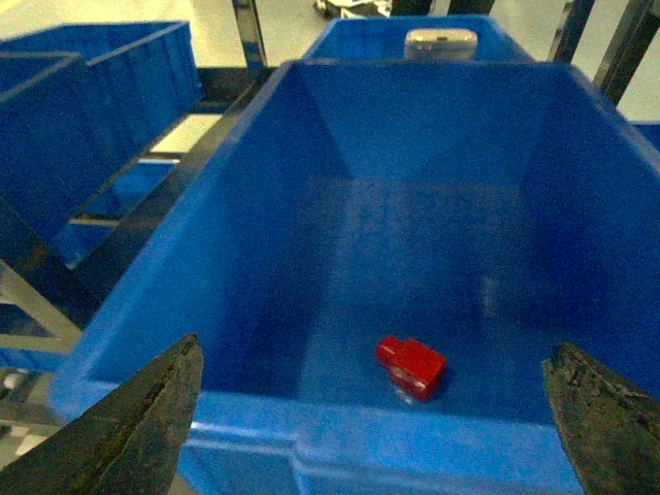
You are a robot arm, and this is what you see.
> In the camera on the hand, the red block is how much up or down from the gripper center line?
Offset is 18.3 centimetres down.
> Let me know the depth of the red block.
Somewhere near 34.6 centimetres.
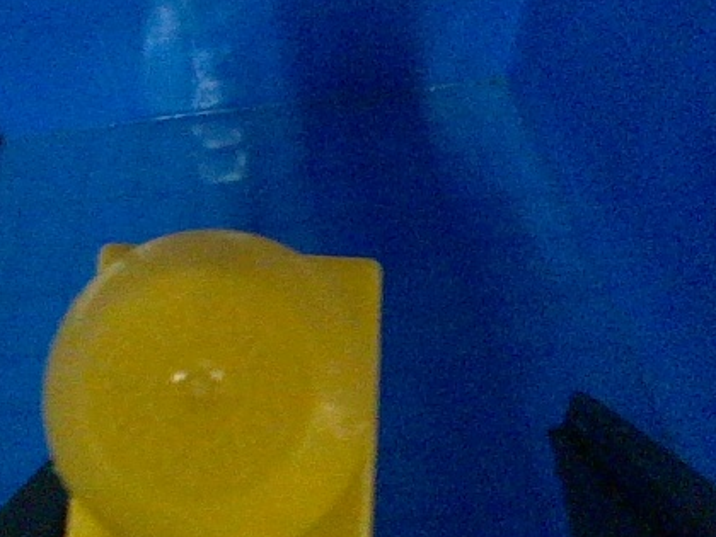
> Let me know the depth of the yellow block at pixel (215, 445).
Somewhere near 6.5 centimetres.
